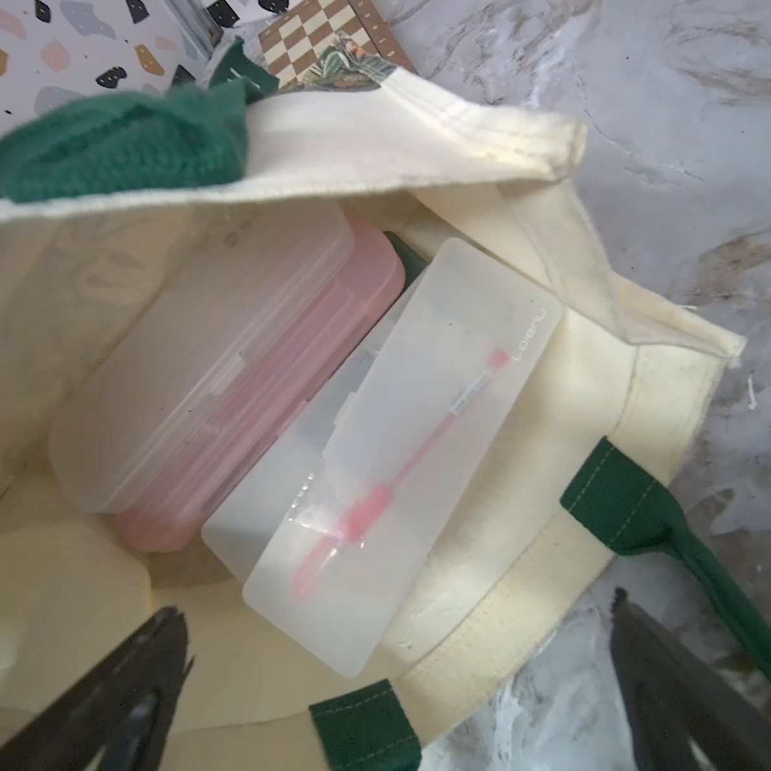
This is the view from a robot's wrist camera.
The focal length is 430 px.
The side-to-side move that centers the gripper on the pink case @ (244, 360) is 0.088 m left.
The forward distance from the fingertips along the gripper's axis to the pink case @ (244, 360) is 0.157 m.
